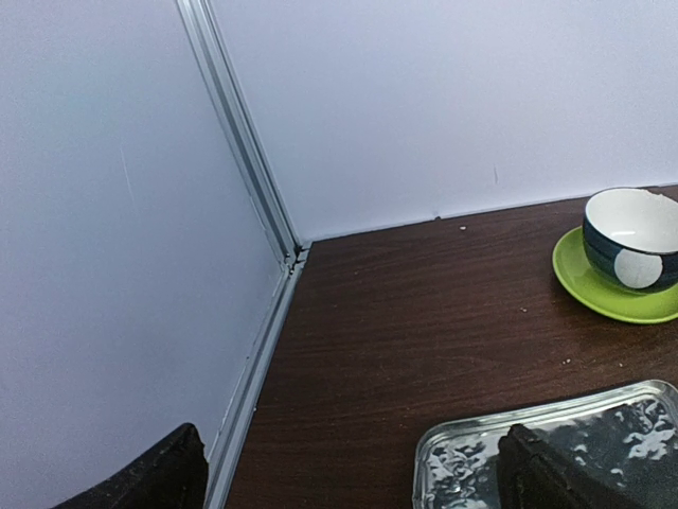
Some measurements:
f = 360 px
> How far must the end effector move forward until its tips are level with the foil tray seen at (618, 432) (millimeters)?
47 mm.
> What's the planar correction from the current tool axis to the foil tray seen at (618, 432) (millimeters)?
Right: 173 mm and down: 80 mm.
